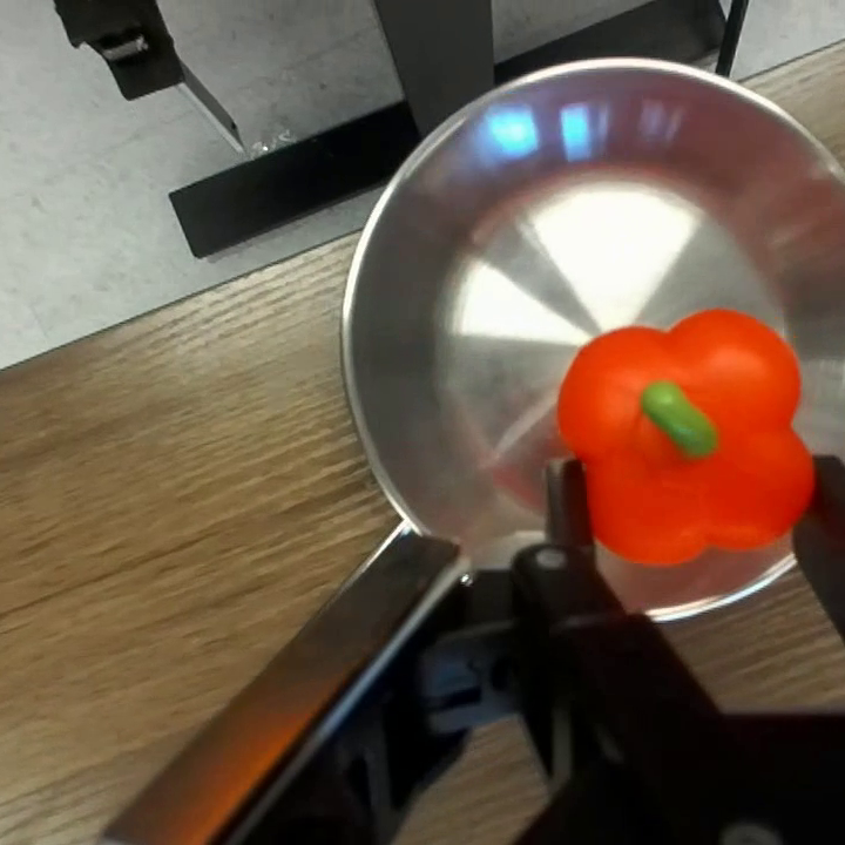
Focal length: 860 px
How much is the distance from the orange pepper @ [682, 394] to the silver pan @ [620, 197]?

That's roughly 99 millimeters.

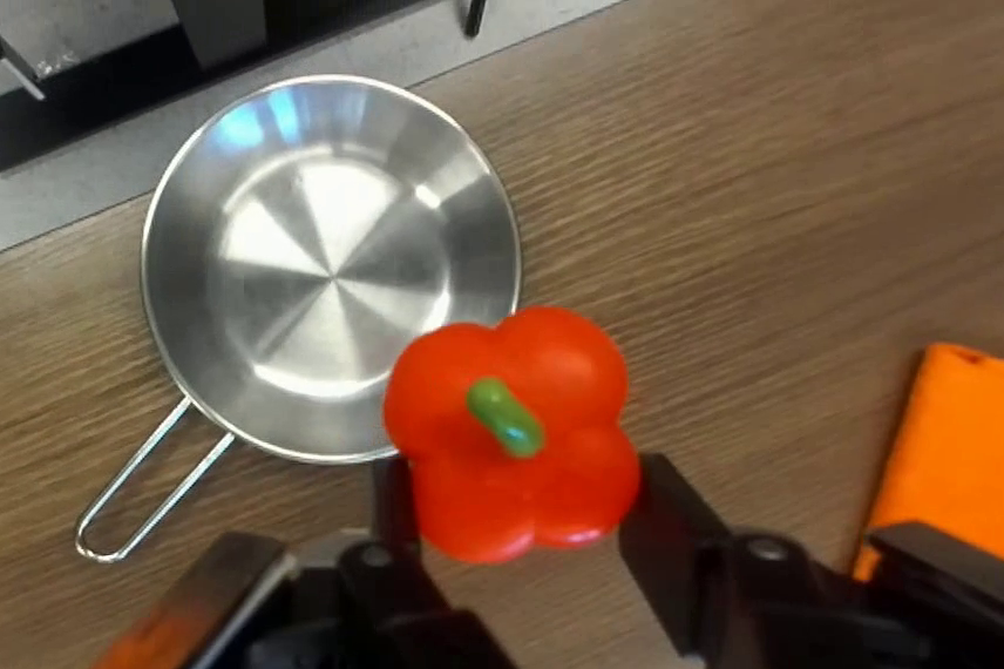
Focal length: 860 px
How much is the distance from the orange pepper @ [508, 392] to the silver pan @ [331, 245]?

That's roughly 198 millimeters.

